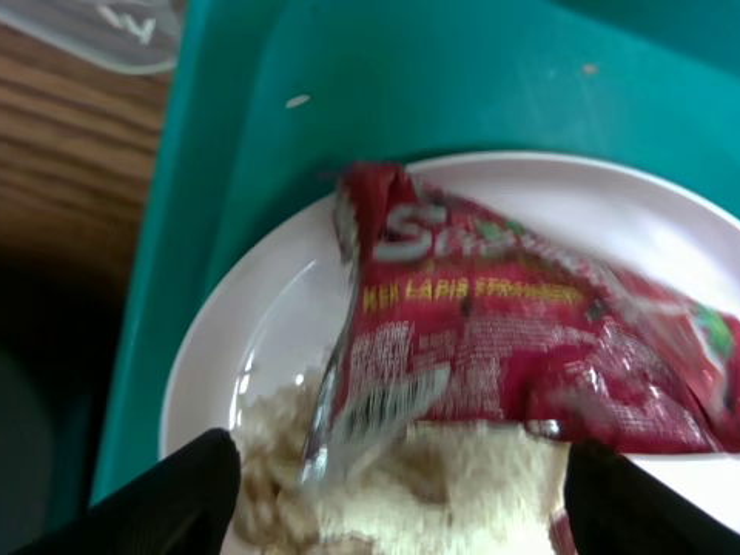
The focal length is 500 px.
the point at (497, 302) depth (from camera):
11.4 centimeters
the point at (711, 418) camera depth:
12.0 centimeters
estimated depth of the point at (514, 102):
12.3 centimeters
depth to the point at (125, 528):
6.1 centimeters
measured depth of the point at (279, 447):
15.0 centimeters
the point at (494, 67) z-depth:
12.1 centimeters
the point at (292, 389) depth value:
14.8 centimeters
